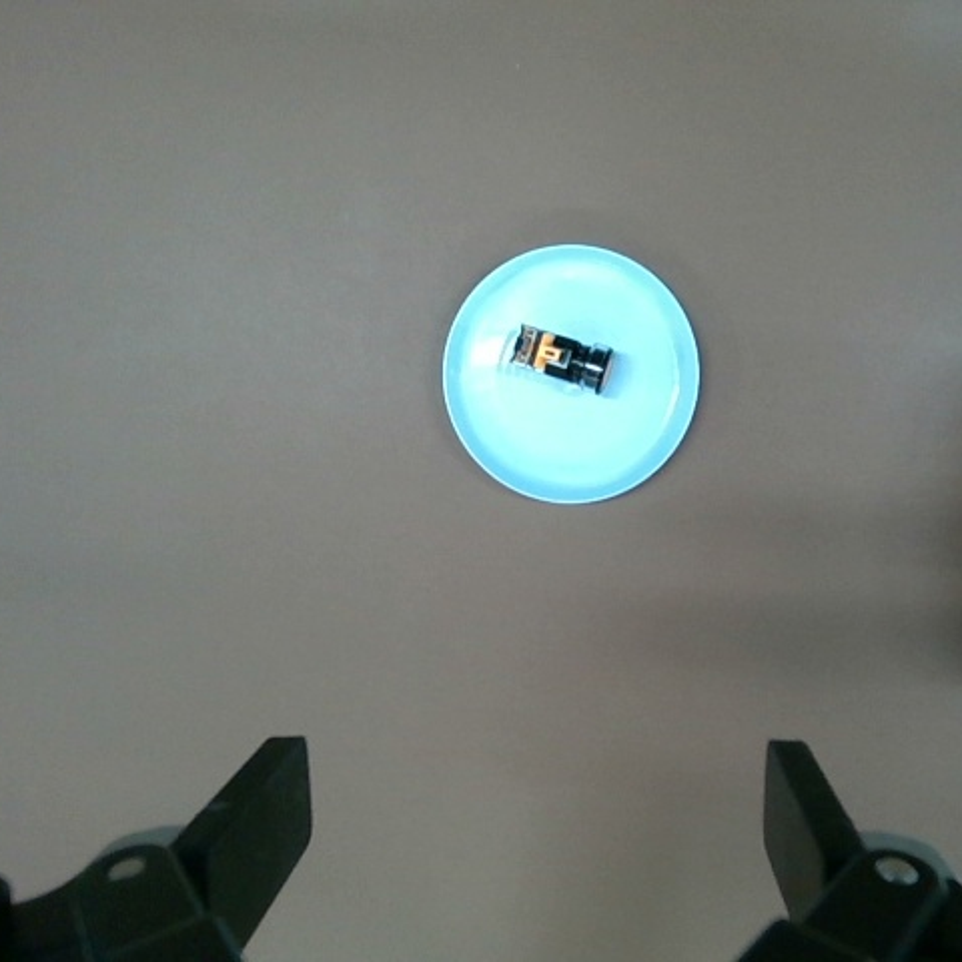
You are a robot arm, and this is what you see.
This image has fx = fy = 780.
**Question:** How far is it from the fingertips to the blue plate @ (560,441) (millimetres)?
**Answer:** 427 millimetres

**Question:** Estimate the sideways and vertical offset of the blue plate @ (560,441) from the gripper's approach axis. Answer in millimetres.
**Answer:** left 9 millimetres, up 61 millimetres

